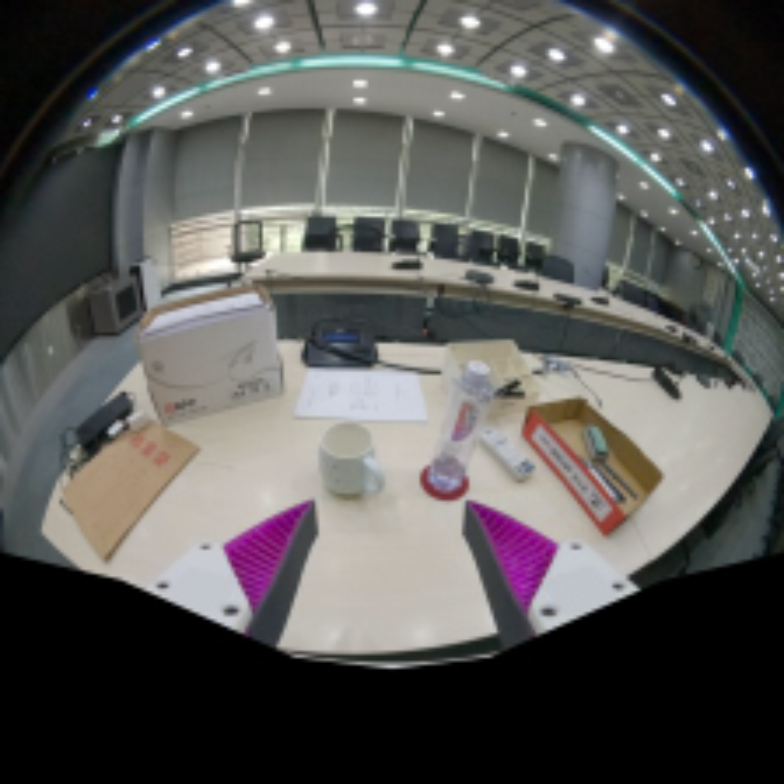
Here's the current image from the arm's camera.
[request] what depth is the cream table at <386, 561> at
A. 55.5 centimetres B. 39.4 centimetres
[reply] B
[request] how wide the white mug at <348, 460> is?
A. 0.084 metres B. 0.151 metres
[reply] A
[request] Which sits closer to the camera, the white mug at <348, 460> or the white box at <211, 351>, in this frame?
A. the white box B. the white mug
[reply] B
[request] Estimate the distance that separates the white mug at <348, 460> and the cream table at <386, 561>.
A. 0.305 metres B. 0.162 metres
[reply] B
